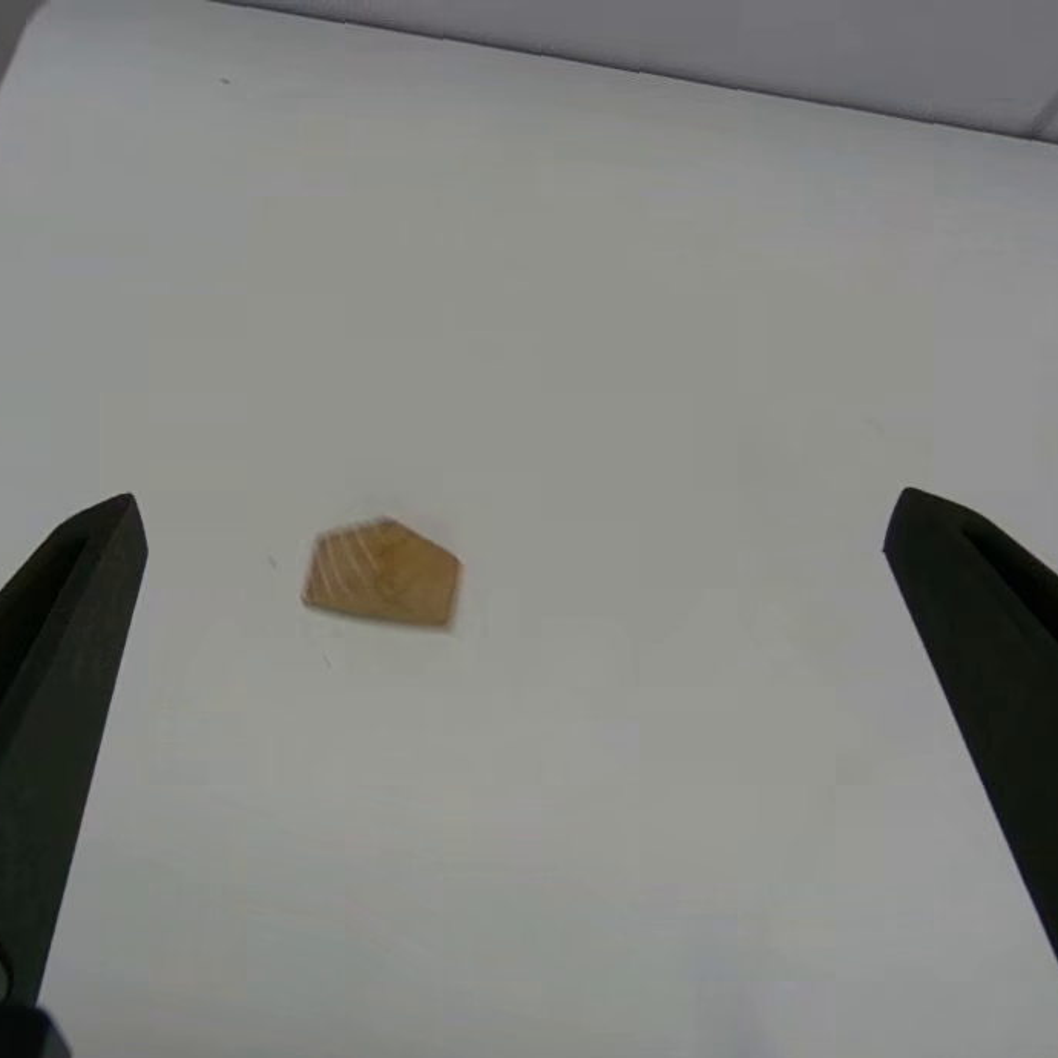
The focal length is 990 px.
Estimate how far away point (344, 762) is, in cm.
30.0
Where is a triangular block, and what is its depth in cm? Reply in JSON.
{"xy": [382, 572], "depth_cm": 30.0}
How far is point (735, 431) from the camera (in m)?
0.350
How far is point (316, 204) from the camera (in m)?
0.372
